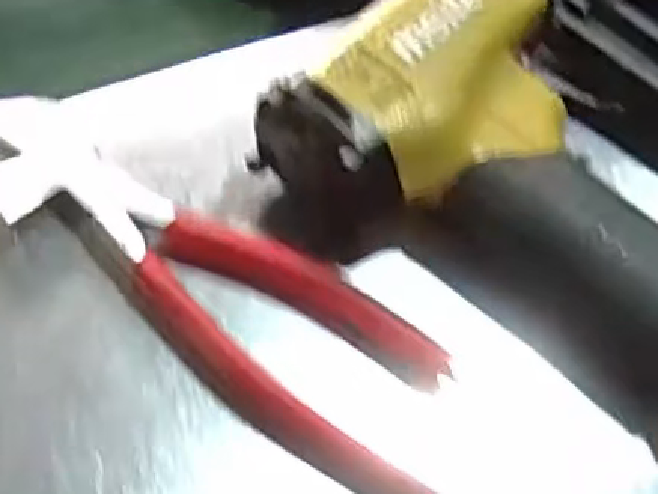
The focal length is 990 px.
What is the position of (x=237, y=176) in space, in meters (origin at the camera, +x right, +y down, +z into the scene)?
(-0.031, -0.023, 0.331)

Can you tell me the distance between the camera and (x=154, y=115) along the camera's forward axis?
33.5 cm

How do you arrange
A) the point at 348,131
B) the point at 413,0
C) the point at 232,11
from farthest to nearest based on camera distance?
1. the point at 232,11
2. the point at 413,0
3. the point at 348,131

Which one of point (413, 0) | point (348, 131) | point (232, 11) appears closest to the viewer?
point (348, 131)

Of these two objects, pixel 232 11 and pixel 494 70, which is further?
pixel 232 11

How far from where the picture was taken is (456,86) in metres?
0.305

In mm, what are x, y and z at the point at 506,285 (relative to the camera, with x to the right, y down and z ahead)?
(54, 12, 311)

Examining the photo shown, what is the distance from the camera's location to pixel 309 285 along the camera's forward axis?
0.306 meters

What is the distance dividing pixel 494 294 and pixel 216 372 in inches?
3.57

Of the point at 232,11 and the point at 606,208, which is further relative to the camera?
the point at 232,11

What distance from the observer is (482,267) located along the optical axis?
1.023 feet

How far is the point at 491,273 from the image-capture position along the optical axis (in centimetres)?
31.1

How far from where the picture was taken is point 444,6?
320 mm

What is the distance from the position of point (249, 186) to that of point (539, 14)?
0.111m

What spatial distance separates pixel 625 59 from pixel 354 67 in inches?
3.90

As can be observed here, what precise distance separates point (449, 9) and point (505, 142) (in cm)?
4.6

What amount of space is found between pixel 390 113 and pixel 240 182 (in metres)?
0.061

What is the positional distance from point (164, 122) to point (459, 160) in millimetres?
102

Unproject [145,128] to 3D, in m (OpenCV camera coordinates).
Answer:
(-0.062, -0.040, 0.330)

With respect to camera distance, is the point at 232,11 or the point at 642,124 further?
the point at 232,11

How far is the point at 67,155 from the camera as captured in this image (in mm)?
315

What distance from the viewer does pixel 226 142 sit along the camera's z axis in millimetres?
336

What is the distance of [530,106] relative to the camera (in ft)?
1.046
